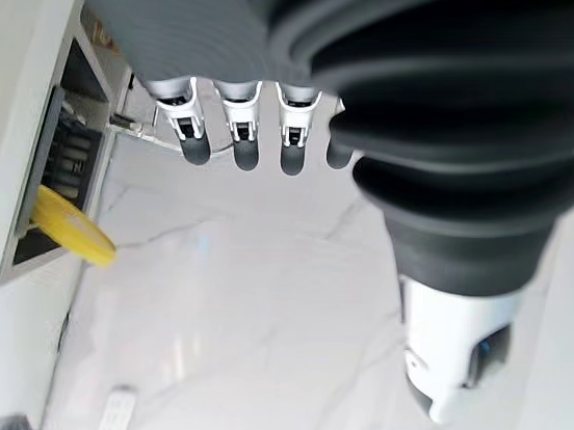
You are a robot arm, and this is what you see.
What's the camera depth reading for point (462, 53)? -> ~1.8 inches
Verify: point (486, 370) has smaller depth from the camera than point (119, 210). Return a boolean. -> True
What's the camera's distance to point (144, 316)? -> ~33.8 inches
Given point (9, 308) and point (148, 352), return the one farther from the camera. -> Point (148, 352)
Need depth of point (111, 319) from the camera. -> ~32.9 inches
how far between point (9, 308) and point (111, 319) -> ~16.2 inches
